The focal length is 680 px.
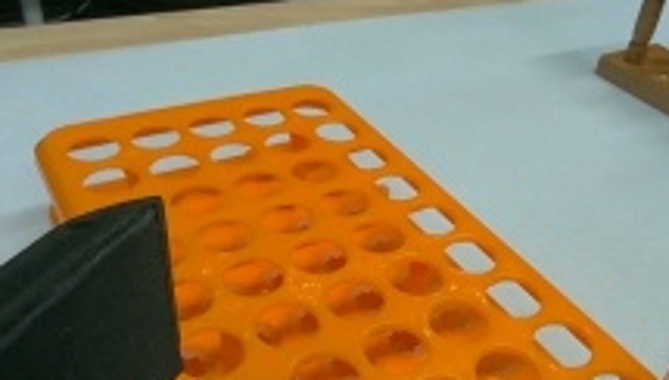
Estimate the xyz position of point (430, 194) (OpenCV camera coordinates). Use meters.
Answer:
(0.037, 0.002, 0.253)

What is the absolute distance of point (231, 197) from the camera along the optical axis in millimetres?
245

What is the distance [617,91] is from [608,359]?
31.2 centimetres

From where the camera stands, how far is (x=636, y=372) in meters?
0.185

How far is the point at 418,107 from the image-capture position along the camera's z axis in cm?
41.3

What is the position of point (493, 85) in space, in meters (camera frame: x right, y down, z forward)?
(0.107, -0.070, 0.446)

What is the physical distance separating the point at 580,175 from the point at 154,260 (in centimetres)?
31.8

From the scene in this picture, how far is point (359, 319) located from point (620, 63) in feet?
1.123

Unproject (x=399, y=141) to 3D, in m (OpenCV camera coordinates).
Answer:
(0.038, -0.027, 0.377)

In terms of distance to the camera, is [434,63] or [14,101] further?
[434,63]

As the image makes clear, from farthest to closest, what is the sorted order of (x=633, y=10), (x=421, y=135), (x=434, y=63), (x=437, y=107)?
1. (x=633, y=10)
2. (x=434, y=63)
3. (x=437, y=107)
4. (x=421, y=135)

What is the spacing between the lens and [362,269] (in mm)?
216

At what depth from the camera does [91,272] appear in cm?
7.4

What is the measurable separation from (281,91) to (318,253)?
0.354ft

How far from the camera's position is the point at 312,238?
8.98 inches

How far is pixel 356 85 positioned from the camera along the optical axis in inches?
16.94

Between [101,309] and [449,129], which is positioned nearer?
[101,309]

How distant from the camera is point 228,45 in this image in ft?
1.521

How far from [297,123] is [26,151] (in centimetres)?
14.4

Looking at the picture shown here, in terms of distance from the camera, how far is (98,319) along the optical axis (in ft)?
0.245

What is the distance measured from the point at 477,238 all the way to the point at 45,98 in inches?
10.47

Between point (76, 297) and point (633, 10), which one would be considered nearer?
point (76, 297)

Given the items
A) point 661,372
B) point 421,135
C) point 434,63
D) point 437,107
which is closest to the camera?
point 661,372
